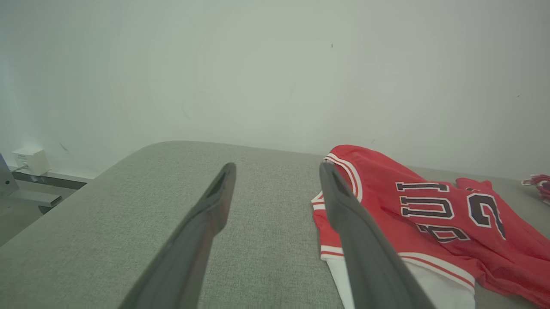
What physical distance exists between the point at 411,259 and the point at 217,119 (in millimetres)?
574

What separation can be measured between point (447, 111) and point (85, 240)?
0.837 m

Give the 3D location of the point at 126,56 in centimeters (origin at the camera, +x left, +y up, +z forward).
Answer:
(41.8, 30.0, 56.5)

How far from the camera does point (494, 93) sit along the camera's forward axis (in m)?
0.555

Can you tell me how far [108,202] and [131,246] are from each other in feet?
0.340

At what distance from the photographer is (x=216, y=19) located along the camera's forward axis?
519 millimetres

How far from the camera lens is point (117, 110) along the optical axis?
63.0 centimetres

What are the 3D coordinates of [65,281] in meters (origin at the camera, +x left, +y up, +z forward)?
(0.202, -0.115, 0.187)

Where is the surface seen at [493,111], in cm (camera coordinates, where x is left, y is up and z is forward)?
(-64.3, 15.1, 57.6)

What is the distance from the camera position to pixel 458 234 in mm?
235

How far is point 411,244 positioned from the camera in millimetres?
245

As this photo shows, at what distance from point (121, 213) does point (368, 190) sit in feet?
1.152

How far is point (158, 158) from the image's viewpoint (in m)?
0.407

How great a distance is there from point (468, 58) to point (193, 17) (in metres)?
0.732

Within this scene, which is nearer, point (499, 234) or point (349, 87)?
point (499, 234)

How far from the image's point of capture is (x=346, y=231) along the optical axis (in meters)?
0.077

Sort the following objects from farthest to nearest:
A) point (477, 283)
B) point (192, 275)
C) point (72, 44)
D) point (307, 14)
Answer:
1. point (72, 44)
2. point (307, 14)
3. point (477, 283)
4. point (192, 275)

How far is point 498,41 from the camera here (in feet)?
1.647

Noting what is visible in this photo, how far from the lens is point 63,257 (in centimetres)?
20.8

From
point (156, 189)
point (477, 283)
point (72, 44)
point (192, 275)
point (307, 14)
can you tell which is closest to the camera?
point (192, 275)

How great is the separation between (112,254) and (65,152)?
758mm

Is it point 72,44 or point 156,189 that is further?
point 72,44
